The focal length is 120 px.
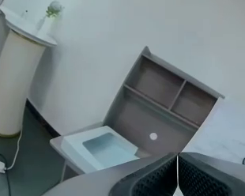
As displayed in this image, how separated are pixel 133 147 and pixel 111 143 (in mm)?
137

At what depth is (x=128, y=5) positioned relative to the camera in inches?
34.39

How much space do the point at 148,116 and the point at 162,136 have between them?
168 mm

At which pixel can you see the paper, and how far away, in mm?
(243,129), 187 mm

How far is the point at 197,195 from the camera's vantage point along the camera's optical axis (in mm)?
65

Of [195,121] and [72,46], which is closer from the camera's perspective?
[195,121]

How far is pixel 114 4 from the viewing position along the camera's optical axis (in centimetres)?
92.1

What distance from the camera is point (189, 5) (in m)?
0.692

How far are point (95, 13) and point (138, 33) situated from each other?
478 millimetres

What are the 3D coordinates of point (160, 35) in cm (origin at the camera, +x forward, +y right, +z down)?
(78.0, 24.2, -46.1)

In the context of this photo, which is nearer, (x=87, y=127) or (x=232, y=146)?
(x=232, y=146)

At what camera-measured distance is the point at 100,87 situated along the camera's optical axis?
37.29 inches

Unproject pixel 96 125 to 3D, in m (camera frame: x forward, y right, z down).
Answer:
(0.839, -0.174, 0.179)

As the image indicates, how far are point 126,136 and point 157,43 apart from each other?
0.709 metres

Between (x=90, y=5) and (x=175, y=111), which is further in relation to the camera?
(x=90, y=5)

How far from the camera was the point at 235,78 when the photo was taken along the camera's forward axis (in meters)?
0.574

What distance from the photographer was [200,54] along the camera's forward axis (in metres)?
0.674

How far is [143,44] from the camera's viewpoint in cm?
82.5
